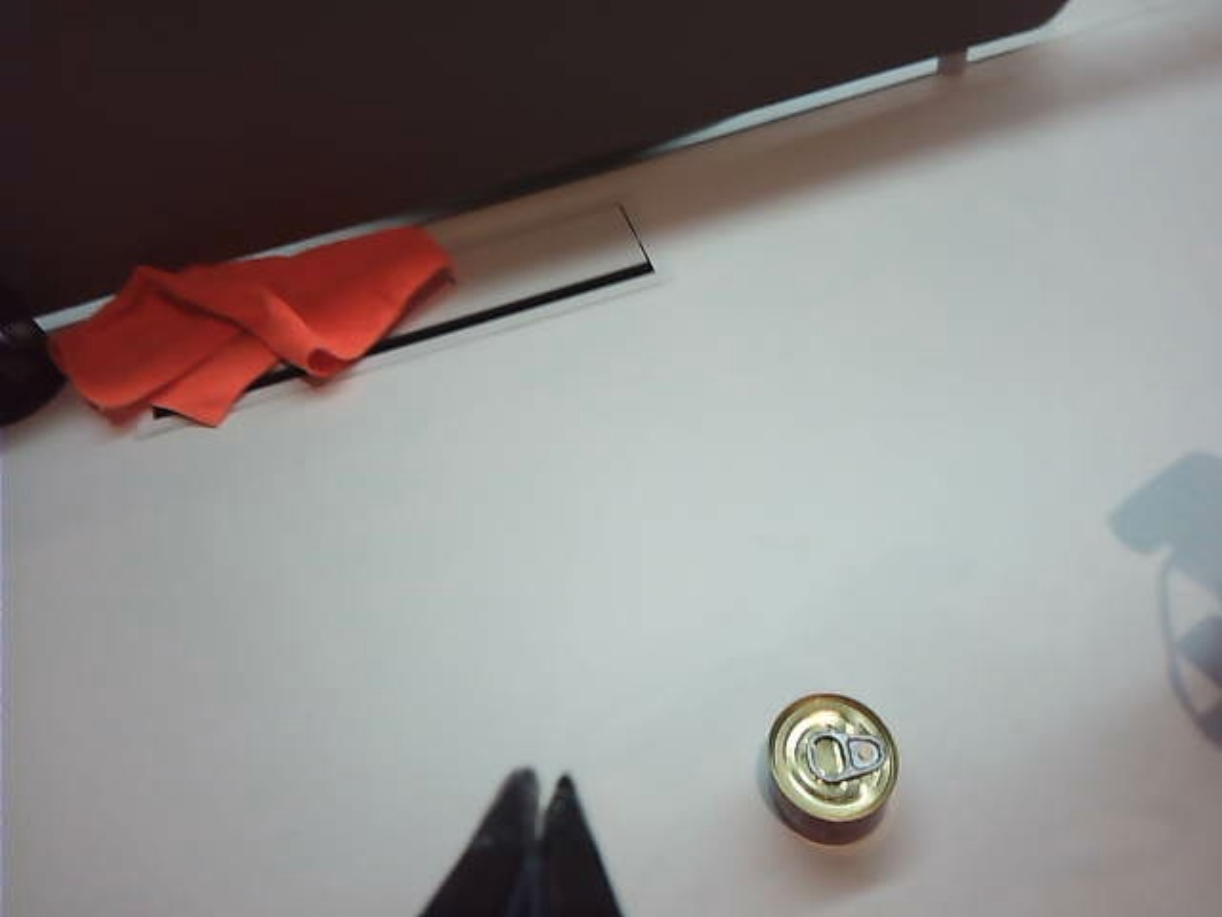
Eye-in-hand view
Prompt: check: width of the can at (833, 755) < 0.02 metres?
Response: No.

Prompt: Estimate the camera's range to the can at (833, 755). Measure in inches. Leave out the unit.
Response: 13.4

